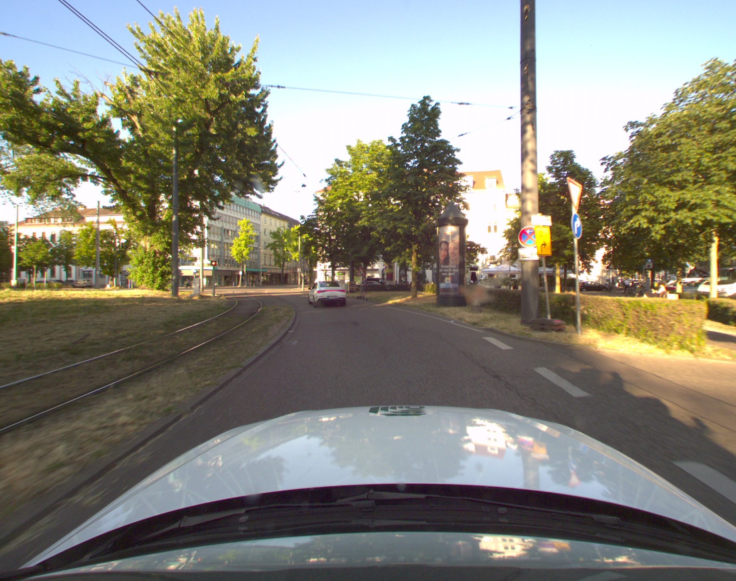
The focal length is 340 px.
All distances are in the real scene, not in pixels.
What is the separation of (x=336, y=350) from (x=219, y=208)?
925 inches

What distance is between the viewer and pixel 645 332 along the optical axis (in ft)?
21.9

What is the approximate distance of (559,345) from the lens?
23.3 feet

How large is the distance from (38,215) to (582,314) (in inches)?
1927

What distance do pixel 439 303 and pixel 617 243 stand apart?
1240cm

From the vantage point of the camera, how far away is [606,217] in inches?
731

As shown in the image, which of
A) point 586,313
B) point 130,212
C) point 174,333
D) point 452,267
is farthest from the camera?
point 130,212

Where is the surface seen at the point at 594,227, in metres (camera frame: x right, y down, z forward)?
(13.61, -3.71, 19.36)

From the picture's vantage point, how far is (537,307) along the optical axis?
11246 millimetres

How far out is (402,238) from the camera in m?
21.4

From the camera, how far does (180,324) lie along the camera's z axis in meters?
12.5

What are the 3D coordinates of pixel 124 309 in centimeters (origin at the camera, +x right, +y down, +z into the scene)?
(-989, 73, 1482)

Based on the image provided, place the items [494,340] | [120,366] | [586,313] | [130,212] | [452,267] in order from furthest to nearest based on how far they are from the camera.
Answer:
[130,212], [452,267], [586,313], [494,340], [120,366]

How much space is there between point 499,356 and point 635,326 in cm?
338

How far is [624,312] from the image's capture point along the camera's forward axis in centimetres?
727

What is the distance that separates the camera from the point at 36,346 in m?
7.76

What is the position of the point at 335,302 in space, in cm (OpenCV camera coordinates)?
(-168, 64, 1882)

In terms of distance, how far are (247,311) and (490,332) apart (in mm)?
11877

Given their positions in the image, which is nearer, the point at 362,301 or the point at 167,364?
the point at 167,364

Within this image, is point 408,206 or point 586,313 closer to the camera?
point 586,313

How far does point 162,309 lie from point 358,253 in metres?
17.1

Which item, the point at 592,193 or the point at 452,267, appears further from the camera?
the point at 592,193

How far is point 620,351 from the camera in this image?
6292 millimetres
